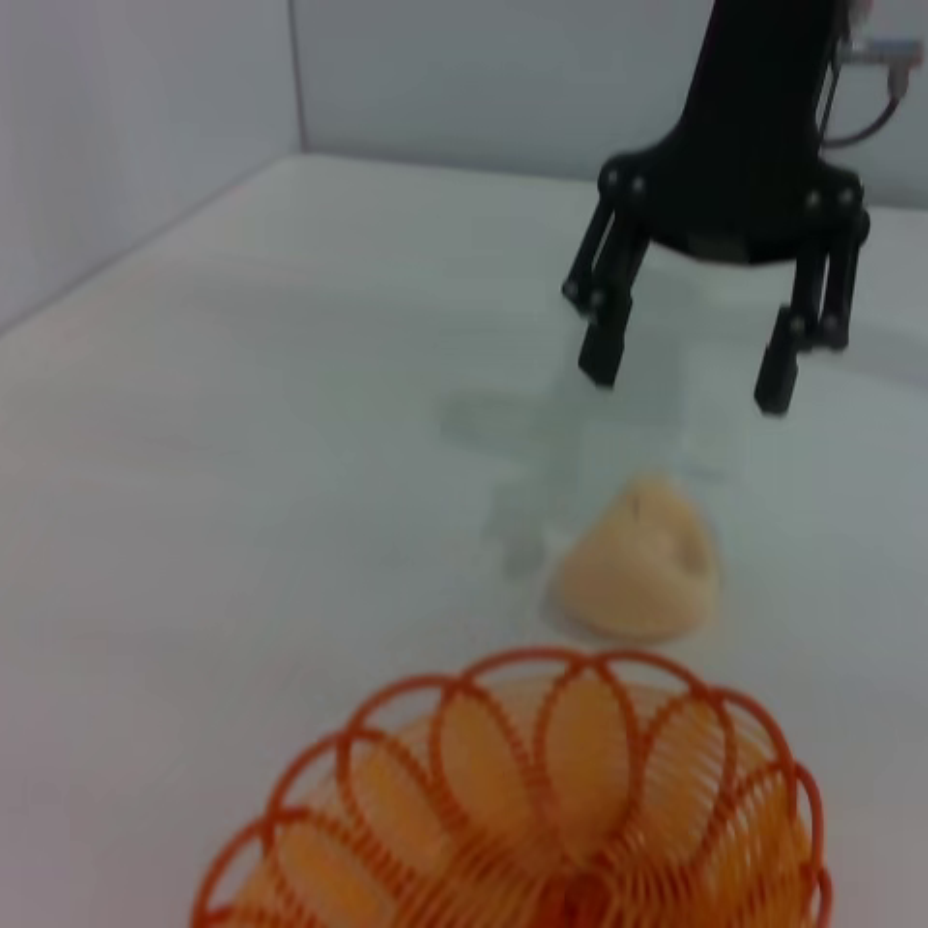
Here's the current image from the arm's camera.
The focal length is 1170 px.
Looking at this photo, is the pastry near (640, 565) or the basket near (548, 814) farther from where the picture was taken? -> Out of the pastry near (640, 565) and the basket near (548, 814), the one further from the camera is the pastry.
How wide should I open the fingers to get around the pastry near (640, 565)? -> The pastry near (640, 565) is approximately 5.3 cm in width.
